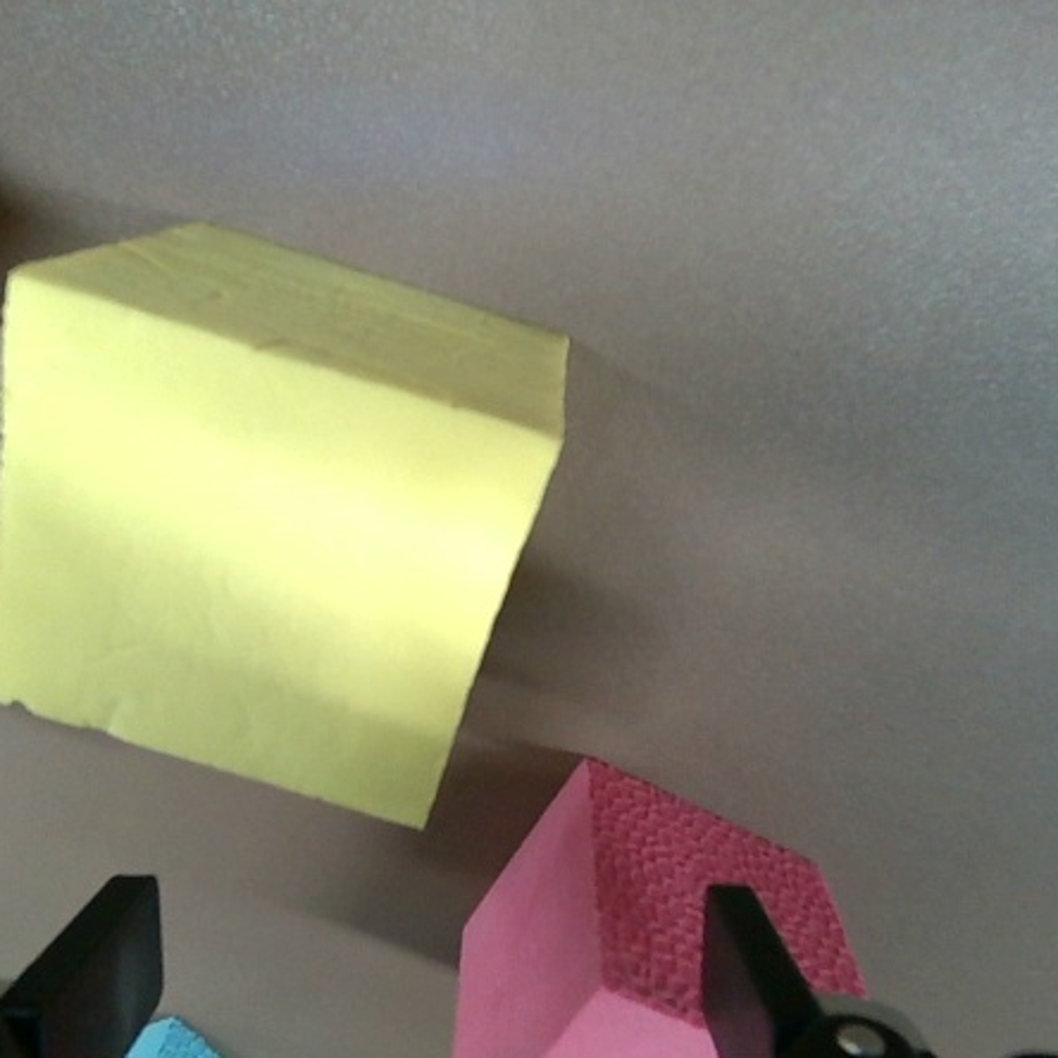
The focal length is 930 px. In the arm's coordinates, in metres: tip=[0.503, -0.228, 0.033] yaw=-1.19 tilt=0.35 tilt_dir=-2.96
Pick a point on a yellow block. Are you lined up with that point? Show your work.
Yellow block: pixel (270, 523)
Where the gripper would land: (456, 790)
Gap right in the picture ≈ -0.013 m
Gap up in the picture ≈ 0.087 m
Picture right, in the arm's axes = (cos(yaw), sin(yaw)) = (cos(-1.19), sin(-1.19)) = (0.372, -0.928)
Picture up, in the arm's axes = (-sin(yaw), cos(yaw)) = (0.928, 0.372)
Move = gap right * picture right + gap up * picture up = -0.013 * (0.372, -0.928) + 0.087 * (0.928, 0.372) = (0.076, 0.044) m
Target = tip + move = (0.503, -0.228) + (0.076, 0.044) = (0.579, -0.184) m
Distance to move = sqrt(0.076^2 + 0.044^2) = 0.088 m
Lined up (within 0.02 m)? 0.088 >= 0.02, so no
